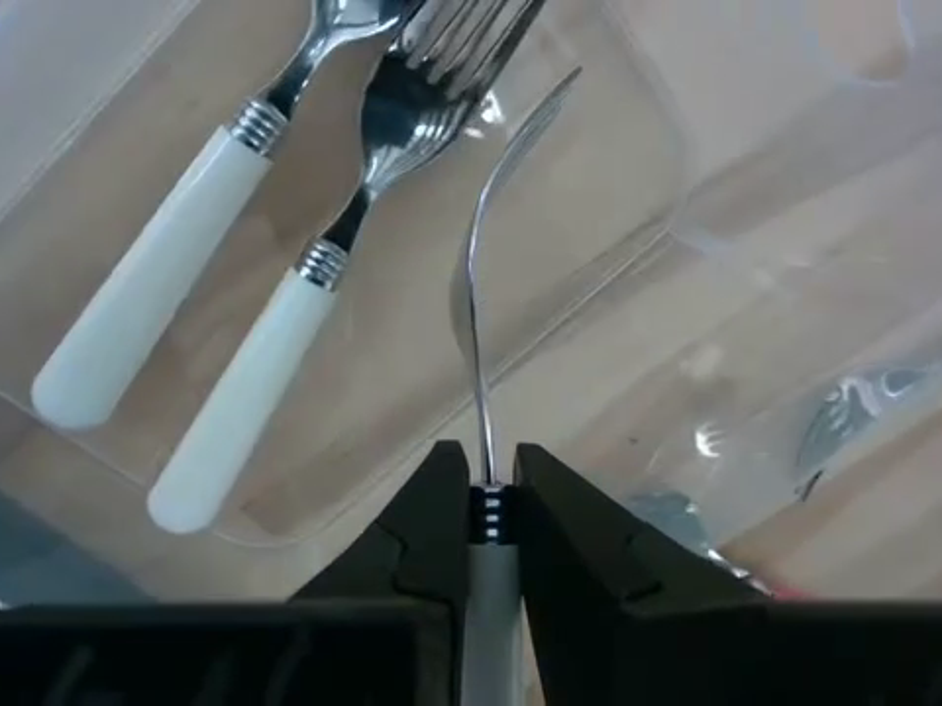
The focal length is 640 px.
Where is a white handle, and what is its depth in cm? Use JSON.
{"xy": [87, 373], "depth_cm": 15.0}
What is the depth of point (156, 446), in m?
0.178
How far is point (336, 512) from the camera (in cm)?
20.0
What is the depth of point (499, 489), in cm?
9.6
